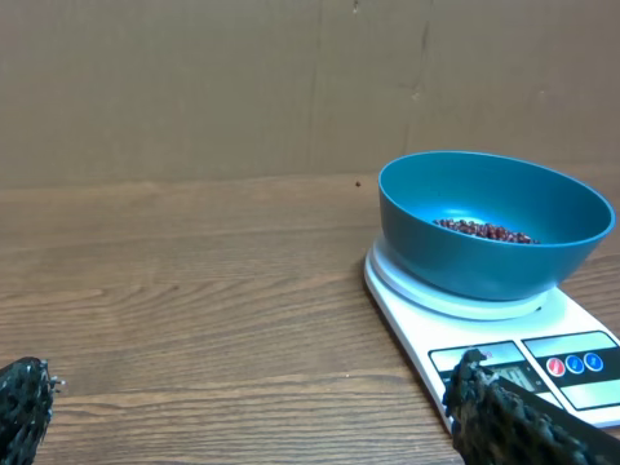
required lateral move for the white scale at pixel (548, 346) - right
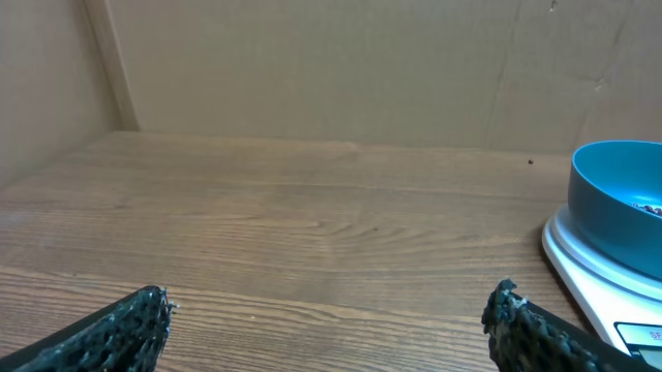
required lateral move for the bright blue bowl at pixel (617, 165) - right
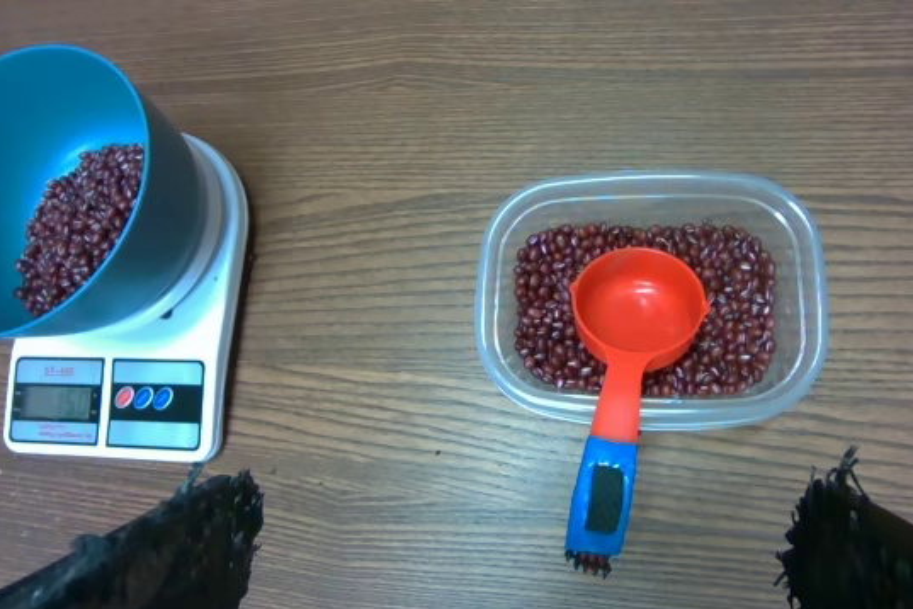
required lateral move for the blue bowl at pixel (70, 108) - left
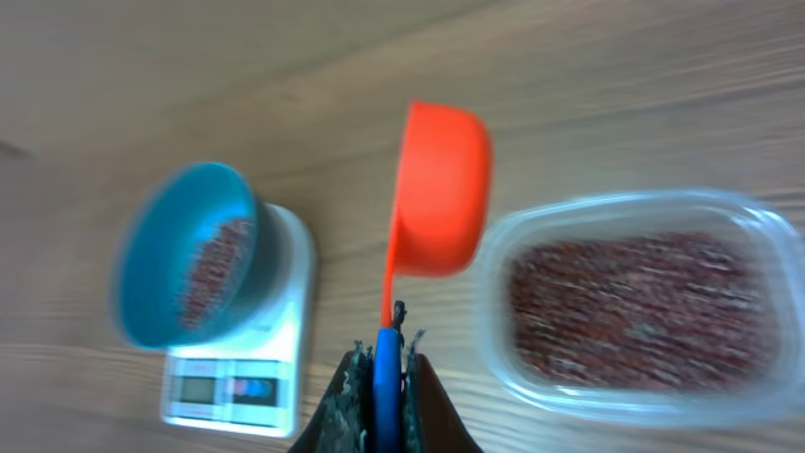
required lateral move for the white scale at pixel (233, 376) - left
